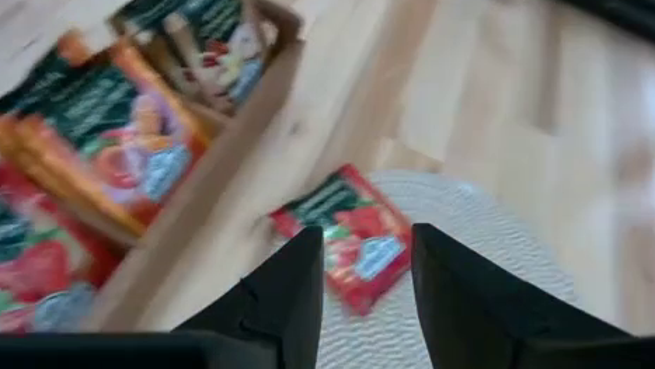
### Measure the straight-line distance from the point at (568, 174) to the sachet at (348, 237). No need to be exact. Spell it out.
Twenty centimetres.

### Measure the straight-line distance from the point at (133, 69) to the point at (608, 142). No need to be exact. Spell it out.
Thirty-seven centimetres.

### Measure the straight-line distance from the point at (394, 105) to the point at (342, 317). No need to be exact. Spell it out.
Seventeen centimetres.

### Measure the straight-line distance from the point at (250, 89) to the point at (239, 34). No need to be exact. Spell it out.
Three centimetres.

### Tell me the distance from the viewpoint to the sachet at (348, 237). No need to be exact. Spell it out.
Twenty-five centimetres.

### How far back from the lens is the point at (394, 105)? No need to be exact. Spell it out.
Thirty-four centimetres.

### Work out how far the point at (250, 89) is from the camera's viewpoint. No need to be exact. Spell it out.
Twenty-six centimetres.

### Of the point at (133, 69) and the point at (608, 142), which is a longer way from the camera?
The point at (608, 142).

